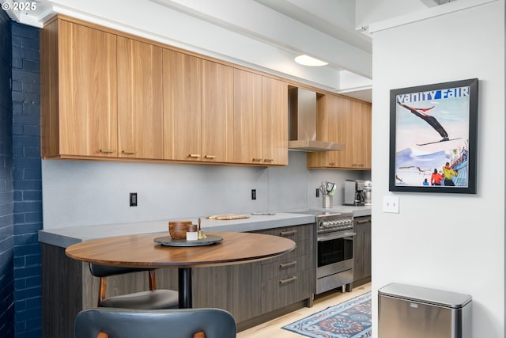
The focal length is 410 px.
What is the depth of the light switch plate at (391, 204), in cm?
281.6
